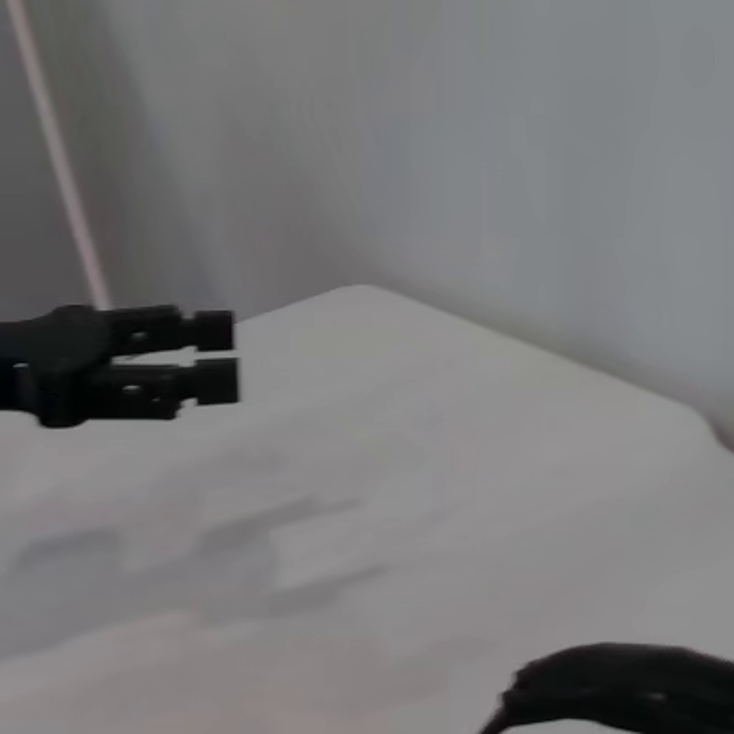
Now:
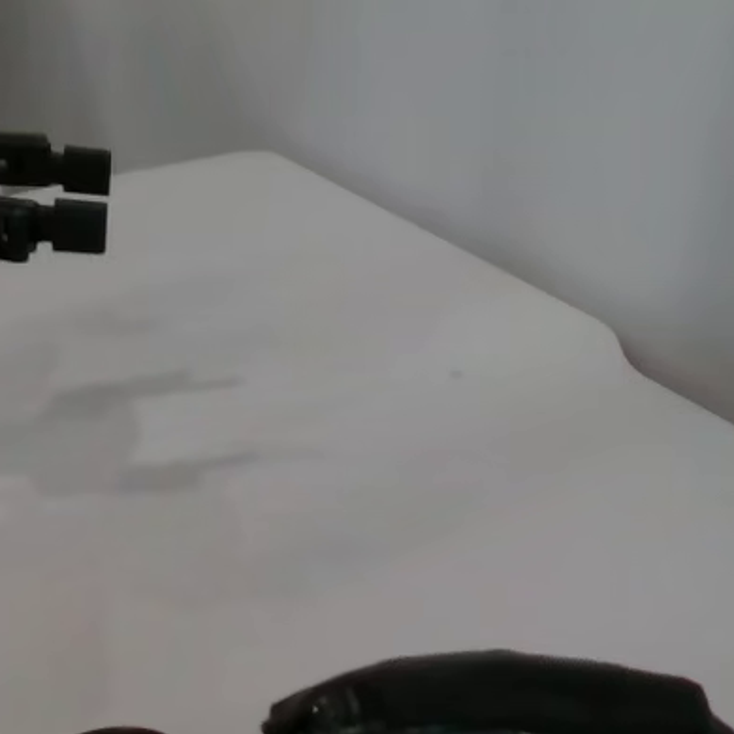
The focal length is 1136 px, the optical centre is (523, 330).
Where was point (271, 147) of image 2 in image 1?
[366, 281]
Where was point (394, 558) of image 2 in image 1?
[518, 649]
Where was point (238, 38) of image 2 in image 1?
[325, 186]
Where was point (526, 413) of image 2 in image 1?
[625, 501]
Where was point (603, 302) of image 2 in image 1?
[687, 387]
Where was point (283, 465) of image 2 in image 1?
[408, 575]
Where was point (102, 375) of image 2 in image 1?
[239, 511]
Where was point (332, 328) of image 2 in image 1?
[438, 443]
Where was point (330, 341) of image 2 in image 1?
[438, 455]
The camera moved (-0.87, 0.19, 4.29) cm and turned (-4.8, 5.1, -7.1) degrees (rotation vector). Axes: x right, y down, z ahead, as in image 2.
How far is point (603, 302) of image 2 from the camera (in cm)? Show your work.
Same point in image 1: (687, 387)
Lens distortion: small
Without the rotation = (687, 387) rotated by (4.8, -5.1, 7.1) degrees = (583, 305)
Shift in x = 583 − 603 = -20 px
Pixels from centre = 583 − 523 = 60 px
Depth = (focal length × move right − pixels from centre × move ahead) / shift = (1136 × (-0.87) − 60 × 4.29) / (-20) = (-988.32 − 257.4) / (-20) = -1245.72 / (-20) = 62.3 cm
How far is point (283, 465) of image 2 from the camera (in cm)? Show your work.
Same point in image 1: (408, 575)
Lens distortion: small
Without the rotation = (408, 575) rotated by (4.8, -5.1, 7.1) degrees = (283, 458)
Shift in y = 458 − 465 = -7 px, too small to triangulate
Estimated depth ≈ 48.4 cm
